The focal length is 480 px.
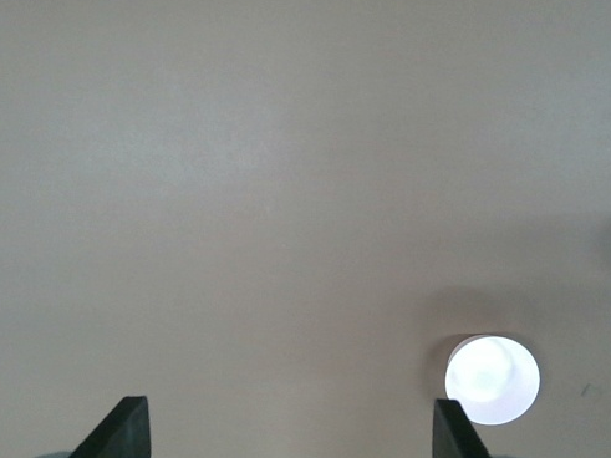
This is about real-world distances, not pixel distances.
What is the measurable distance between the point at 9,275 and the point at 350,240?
0.483 metres

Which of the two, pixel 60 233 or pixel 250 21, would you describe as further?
pixel 60 233

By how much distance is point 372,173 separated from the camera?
626 mm

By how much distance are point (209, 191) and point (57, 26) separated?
0.290 m

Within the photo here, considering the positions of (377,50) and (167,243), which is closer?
(377,50)

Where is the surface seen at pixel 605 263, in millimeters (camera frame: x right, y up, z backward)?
(390, -44, -609)

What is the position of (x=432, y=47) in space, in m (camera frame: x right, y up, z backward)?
(0.158, 0.226, -0.603)

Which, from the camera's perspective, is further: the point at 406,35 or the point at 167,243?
the point at 167,243

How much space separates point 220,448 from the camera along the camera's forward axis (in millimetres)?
685

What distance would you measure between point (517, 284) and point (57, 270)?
2.058ft

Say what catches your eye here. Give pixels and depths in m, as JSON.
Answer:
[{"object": "white cup", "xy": [492, 381], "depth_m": 0.631}]

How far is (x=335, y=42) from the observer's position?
2.014 feet

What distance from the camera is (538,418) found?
0.638 meters

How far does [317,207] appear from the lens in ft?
2.090

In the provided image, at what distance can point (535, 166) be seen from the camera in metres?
0.605

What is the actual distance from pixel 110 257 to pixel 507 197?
0.538 meters

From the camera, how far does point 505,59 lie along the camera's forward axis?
59.6 cm

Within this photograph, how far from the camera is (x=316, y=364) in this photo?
25.93 inches
